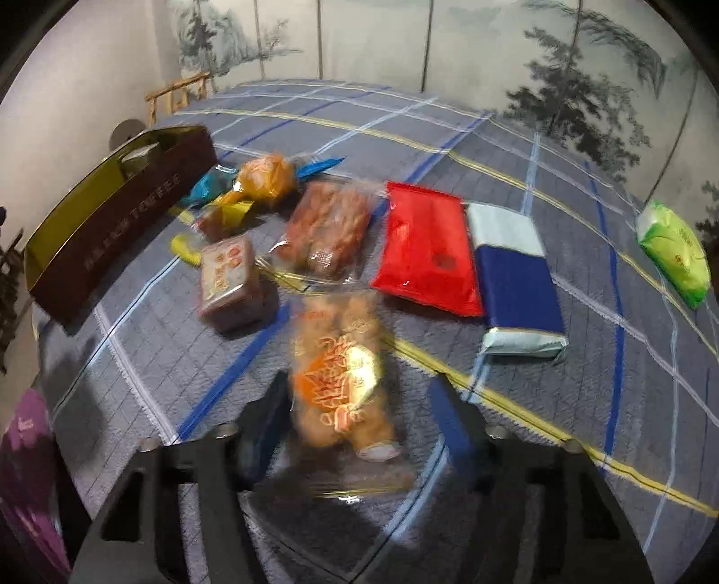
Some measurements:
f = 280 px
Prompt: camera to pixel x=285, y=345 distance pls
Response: Maybe 0.136 m.

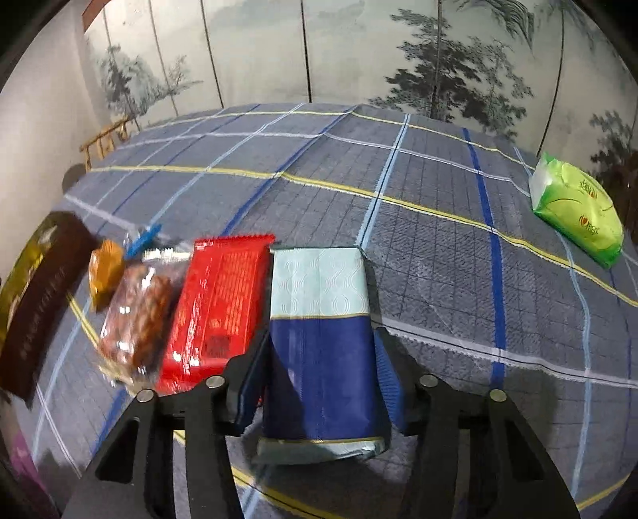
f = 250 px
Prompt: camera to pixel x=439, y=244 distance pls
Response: Maybe 0.164 m.

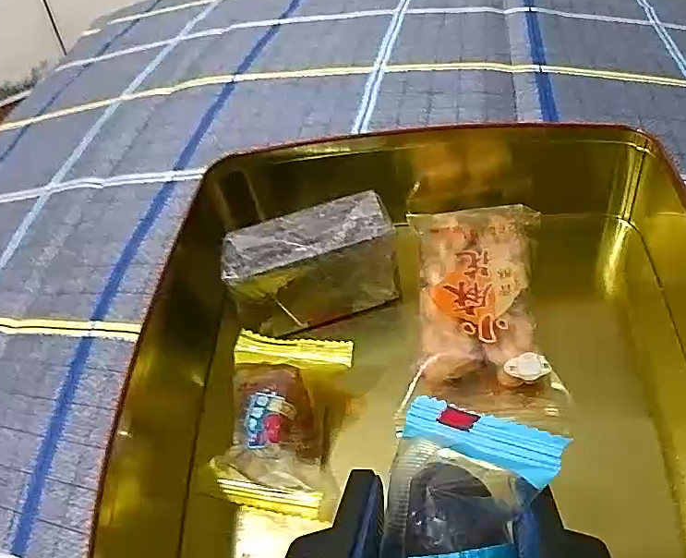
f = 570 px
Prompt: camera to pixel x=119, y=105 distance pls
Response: Maybe 0.408 m.

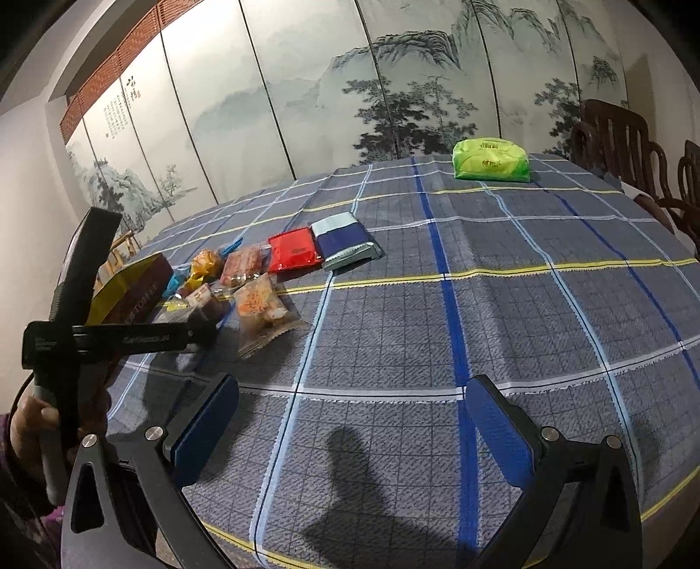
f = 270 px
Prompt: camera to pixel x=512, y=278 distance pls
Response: Maybe 0.196 m.

